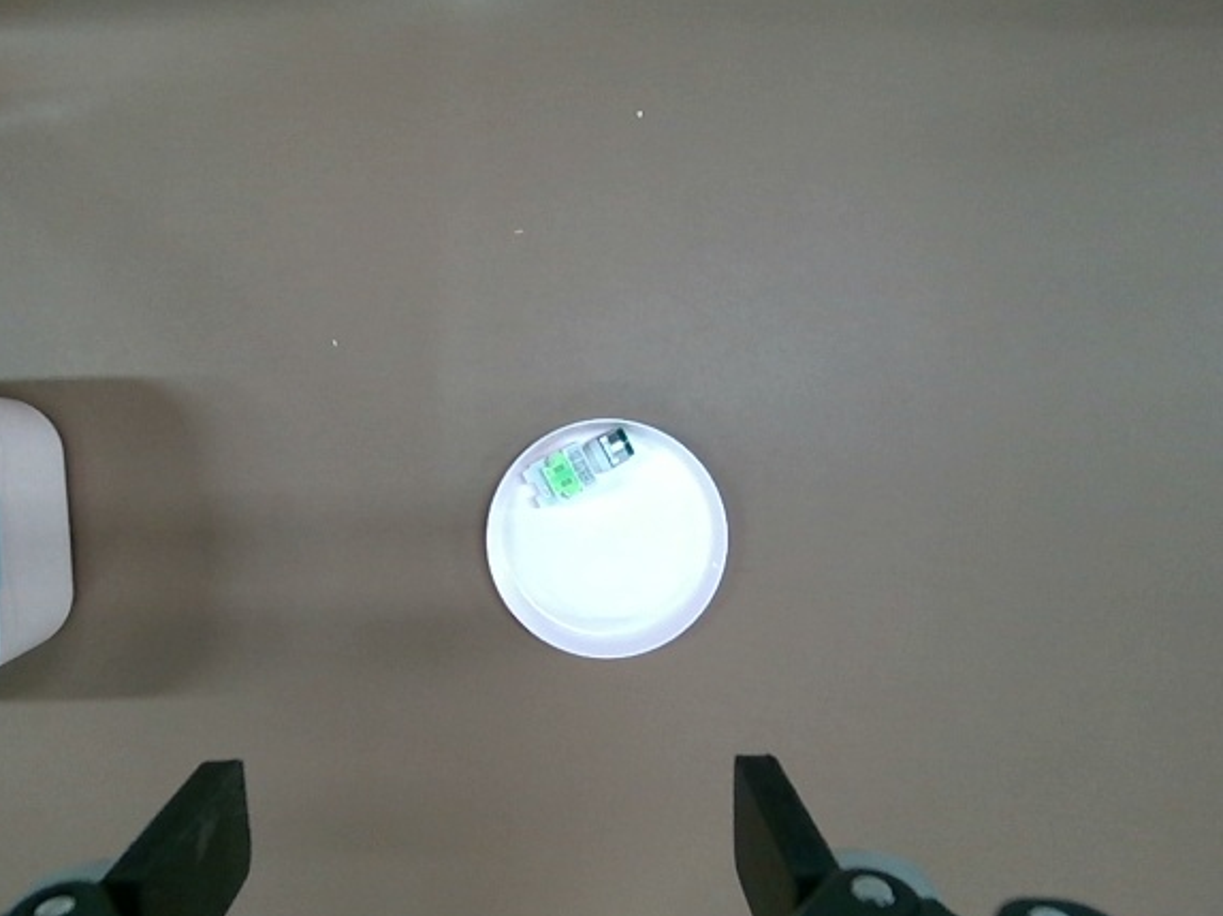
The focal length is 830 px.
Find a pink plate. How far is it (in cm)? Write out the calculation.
Location: (607, 569)
Opposite edges: (485, 539), (726, 539)
Span in the image = 726 - 485 = 241 px
Physical span ≈ 18.6 cm
Distance from the camera = focal length * physical span / span in the image = 830 * 18.6 / 241 = 64.1 cm
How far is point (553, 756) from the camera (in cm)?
66.2
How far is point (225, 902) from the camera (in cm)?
13.6
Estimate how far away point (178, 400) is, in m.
0.652
